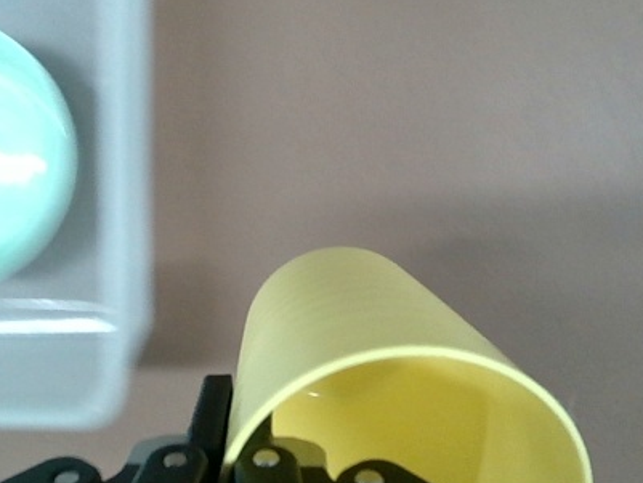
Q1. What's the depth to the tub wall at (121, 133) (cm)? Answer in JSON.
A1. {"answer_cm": 21.6}

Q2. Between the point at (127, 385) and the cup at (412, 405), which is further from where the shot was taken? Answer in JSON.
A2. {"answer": "point at (127, 385)"}

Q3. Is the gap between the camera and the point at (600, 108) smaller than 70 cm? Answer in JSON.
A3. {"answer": true}

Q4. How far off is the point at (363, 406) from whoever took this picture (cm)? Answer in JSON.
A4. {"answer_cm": 20.8}

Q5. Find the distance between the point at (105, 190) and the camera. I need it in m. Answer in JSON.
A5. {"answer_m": 0.302}

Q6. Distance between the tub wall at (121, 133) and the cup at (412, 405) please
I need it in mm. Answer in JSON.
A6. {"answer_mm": 135}

